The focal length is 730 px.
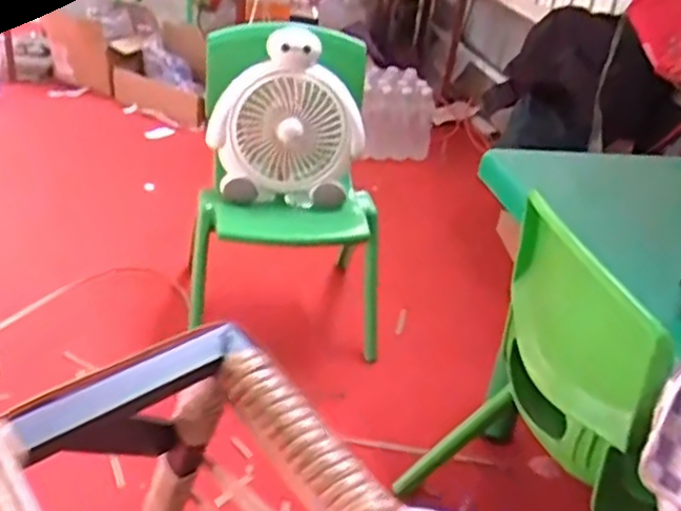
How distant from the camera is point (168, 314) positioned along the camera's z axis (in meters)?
1.48

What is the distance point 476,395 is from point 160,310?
662mm

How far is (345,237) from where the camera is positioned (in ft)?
4.47

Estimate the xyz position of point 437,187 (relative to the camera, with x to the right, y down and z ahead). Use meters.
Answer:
(0.274, -0.191, 2.058)

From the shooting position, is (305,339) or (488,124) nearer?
(305,339)

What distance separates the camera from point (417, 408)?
1240 mm

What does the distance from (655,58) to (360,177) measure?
0.89 metres

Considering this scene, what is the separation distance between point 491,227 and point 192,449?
5.302 ft

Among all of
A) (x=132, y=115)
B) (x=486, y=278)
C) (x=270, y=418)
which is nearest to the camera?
(x=270, y=418)

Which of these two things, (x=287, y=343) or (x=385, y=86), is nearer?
(x=287, y=343)

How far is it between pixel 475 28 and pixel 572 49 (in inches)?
42.91

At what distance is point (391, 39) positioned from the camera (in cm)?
280.4

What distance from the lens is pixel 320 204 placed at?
130.1cm

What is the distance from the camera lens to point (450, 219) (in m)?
2.00

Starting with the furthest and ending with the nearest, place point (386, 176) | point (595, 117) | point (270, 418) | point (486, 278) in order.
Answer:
point (386, 176) > point (486, 278) > point (595, 117) > point (270, 418)

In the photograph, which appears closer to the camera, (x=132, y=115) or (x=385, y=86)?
(x=385, y=86)

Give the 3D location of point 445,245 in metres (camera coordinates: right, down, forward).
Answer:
(0.283, -0.027, 1.970)

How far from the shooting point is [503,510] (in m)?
1.11

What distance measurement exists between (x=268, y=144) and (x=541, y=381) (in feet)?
2.40

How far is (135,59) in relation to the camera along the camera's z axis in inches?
98.84

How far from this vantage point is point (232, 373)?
0.33 meters

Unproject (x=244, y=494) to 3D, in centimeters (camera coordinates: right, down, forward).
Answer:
(-5.1, 12.8, 39.0)

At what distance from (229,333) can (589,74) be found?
128.7cm
